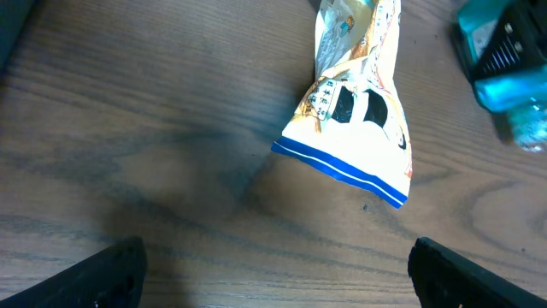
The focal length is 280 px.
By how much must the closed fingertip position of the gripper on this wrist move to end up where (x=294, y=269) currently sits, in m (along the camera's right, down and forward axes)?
(0.013, 0.042, 0.087)

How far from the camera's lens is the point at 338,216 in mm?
205

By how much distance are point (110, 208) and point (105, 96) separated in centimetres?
7.0

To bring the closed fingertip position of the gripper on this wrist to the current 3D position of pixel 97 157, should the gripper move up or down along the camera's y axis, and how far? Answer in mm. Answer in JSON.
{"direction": "up", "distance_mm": 32}

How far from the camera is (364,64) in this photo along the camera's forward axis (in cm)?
16.2

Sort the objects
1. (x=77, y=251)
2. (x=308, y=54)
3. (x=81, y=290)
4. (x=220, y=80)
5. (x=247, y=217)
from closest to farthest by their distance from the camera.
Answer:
(x=81, y=290)
(x=77, y=251)
(x=247, y=217)
(x=220, y=80)
(x=308, y=54)

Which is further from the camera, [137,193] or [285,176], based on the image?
[285,176]

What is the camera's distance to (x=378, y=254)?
0.208 metres

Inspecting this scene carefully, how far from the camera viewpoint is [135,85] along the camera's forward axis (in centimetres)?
18.0

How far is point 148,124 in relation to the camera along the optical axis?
17.6 cm

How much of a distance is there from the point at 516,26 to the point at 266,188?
11.42 inches

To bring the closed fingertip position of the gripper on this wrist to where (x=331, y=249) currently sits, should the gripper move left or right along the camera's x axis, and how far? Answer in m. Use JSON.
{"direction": "right", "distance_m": 0.040}

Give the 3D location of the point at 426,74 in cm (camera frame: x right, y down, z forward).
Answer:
(16.0, -8.4, 29.1)

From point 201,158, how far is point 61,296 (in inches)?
4.77

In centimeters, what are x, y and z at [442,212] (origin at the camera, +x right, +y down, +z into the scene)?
(14.6, 5.1, 24.2)

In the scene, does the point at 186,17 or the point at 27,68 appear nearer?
the point at 27,68

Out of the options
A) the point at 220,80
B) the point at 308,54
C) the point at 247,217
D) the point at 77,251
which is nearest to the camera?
the point at 77,251

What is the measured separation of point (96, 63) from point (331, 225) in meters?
0.191

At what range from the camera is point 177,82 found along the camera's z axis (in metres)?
0.191

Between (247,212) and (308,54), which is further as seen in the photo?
(308,54)

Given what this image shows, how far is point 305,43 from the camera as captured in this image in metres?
0.243

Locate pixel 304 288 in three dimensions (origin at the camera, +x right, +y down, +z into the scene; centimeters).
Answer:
(1.9, 8.8, 18.2)

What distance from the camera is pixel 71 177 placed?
15.3cm

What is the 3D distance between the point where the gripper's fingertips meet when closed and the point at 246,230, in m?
0.086

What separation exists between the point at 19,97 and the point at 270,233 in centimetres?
16.7

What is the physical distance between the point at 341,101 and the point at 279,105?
0.072 metres

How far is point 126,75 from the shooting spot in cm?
18.0
